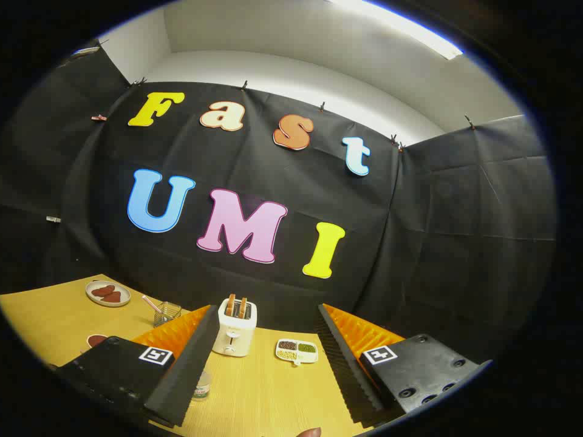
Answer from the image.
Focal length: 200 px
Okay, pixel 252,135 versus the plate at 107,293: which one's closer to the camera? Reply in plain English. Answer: The closer one is the plate at 107,293.
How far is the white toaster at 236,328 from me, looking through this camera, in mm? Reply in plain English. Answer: Maybe 441 mm.
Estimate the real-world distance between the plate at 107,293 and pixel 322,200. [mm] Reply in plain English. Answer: It's about 1075 mm.
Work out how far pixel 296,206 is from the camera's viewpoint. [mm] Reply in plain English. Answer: Roughly 892 mm.
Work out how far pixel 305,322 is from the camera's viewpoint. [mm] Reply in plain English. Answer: I'd estimate 835 mm.
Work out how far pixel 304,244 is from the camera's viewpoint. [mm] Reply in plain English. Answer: It's 879 mm away.
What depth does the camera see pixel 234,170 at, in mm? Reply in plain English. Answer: The camera is 848 mm from pixel 234,170.
